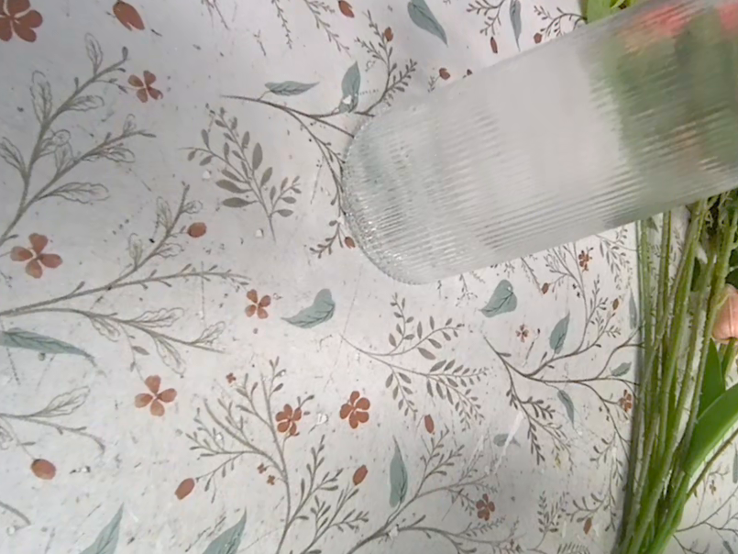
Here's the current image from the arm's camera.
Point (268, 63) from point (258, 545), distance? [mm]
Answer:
I get 200 millimeters.
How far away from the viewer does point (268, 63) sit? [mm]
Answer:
Around 296 millimeters.
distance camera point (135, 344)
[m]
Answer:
About 0.247 meters from the camera.
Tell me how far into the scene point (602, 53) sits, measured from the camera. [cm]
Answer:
Looks like 20.7 centimeters.
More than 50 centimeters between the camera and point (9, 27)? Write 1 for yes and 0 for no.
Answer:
0
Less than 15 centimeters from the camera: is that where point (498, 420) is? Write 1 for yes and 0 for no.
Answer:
0
